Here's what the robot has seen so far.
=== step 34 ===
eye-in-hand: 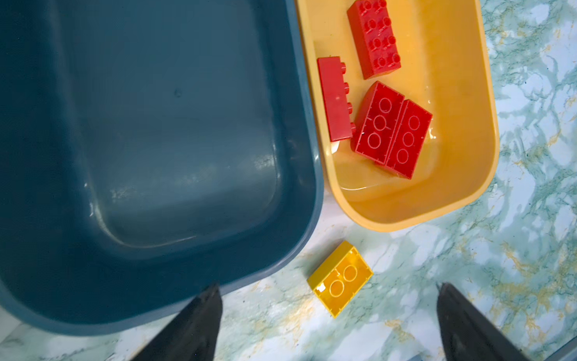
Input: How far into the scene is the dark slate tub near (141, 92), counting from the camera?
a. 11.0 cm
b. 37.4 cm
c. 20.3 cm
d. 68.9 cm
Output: c.
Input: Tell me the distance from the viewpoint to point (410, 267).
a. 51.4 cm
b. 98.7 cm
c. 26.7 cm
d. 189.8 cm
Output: c.
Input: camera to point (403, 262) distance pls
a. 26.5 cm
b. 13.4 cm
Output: a.
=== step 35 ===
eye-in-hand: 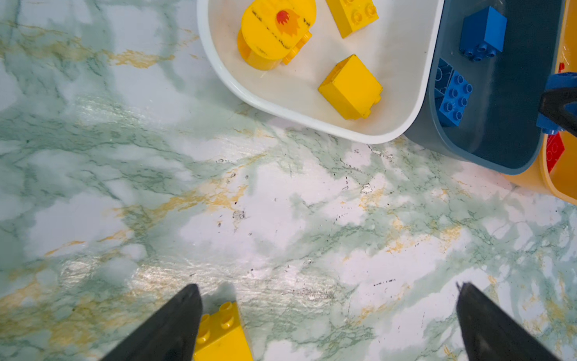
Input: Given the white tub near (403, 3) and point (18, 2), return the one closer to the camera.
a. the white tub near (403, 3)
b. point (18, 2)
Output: b.
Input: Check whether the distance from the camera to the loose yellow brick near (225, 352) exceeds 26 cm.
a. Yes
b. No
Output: b.
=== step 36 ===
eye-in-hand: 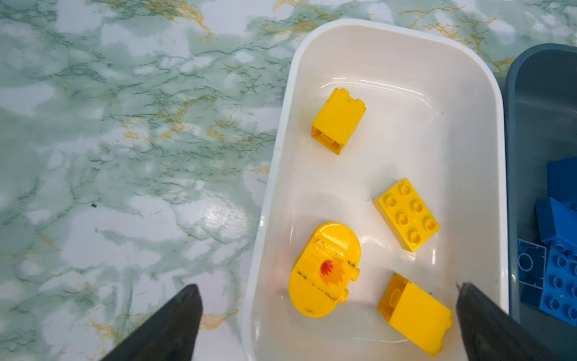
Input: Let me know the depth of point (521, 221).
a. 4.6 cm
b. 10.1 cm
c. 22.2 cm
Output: c.
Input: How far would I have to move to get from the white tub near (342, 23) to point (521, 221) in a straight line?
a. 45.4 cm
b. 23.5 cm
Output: b.
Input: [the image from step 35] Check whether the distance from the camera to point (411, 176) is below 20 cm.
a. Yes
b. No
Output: b.
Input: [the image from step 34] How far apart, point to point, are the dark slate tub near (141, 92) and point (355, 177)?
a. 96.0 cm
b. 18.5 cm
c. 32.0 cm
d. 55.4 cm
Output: b.
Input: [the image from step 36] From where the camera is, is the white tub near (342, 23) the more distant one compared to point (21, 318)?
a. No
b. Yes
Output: a.
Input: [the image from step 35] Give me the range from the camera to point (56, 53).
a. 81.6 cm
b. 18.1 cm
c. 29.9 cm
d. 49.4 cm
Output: b.
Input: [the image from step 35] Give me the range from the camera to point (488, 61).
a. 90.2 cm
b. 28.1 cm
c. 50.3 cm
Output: b.
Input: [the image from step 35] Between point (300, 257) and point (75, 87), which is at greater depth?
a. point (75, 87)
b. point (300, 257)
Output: b.
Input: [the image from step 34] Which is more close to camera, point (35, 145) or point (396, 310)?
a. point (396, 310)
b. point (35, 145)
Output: b.
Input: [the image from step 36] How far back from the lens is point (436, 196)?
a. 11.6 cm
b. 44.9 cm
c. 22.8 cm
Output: c.
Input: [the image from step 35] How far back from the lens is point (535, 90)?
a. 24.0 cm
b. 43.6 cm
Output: a.
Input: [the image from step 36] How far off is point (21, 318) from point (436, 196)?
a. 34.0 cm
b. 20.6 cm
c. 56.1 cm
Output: a.
